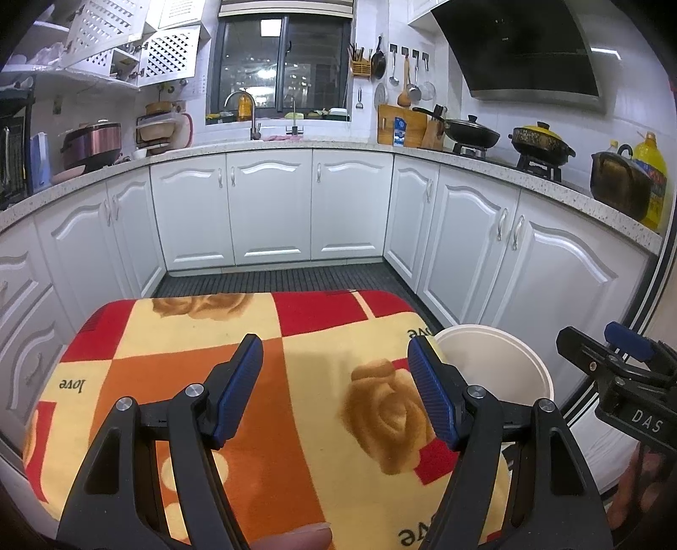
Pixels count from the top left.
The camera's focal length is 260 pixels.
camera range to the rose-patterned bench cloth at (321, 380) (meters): 0.28
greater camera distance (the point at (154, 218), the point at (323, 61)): point at (323, 61)
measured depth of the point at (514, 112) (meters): 0.97
